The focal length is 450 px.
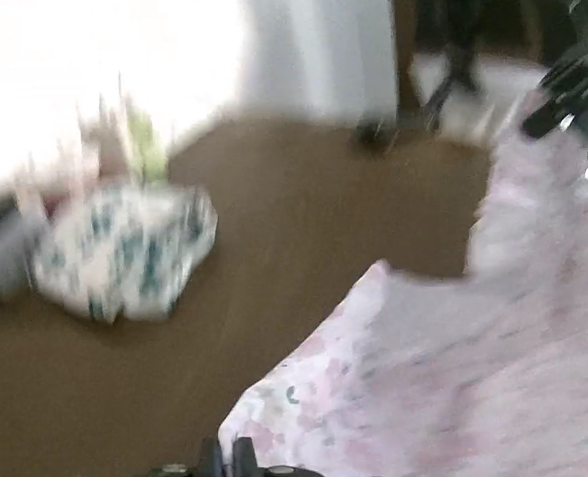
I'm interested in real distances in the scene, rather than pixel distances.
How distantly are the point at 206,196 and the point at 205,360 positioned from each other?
0.240m

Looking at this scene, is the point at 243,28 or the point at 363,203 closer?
the point at 363,203

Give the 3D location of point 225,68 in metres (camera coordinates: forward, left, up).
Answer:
(0.828, 0.119, 0.332)

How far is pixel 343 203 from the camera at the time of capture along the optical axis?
461mm

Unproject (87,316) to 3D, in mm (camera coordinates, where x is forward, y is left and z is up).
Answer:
(385, 190, -67)

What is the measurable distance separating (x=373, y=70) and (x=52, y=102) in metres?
0.984

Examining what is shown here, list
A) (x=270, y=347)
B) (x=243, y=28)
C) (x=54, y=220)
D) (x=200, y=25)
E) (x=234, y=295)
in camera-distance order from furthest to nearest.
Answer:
(x=243, y=28), (x=200, y=25), (x=54, y=220), (x=234, y=295), (x=270, y=347)

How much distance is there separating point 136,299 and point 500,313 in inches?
11.80

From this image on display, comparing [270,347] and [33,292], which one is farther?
[33,292]

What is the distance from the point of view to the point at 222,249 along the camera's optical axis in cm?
42.9

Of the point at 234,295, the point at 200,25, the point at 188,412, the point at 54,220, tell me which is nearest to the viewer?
the point at 188,412

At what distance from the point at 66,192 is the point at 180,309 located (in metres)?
0.247

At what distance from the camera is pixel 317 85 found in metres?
1.122

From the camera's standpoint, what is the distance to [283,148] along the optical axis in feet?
1.913

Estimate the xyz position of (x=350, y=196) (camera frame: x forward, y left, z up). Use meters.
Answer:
(0.469, -0.059, 0.045)

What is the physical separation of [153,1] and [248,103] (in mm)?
310

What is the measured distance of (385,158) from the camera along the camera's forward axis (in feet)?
1.730

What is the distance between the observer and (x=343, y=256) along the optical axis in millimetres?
395

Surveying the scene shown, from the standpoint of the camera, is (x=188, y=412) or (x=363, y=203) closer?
(x=188, y=412)

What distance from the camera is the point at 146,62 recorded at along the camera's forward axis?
66.8 cm

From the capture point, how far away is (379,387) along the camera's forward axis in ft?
0.898

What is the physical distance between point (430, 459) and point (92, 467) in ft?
0.737

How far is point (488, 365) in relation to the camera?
0.272 meters
